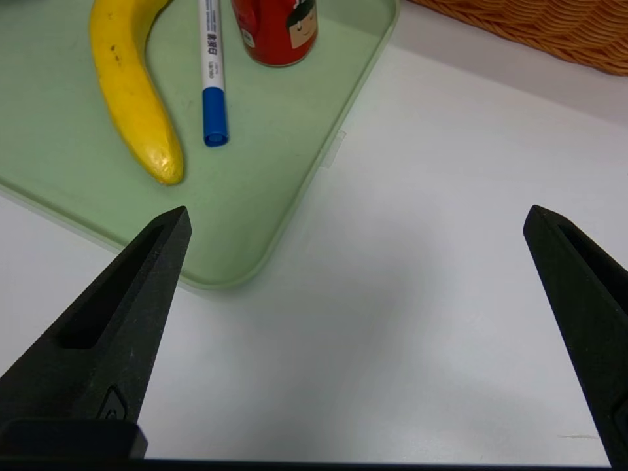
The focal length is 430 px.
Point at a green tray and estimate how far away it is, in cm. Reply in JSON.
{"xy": [3, 112], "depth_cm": 30.5}
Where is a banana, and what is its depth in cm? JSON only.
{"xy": [125, 57], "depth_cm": 27.2}
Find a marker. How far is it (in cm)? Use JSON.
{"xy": [215, 126], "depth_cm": 28.0}
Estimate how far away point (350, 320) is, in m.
0.251
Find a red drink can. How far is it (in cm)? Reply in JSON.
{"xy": [277, 21], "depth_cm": 27.1}
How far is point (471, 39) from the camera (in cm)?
31.9
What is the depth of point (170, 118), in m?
0.299
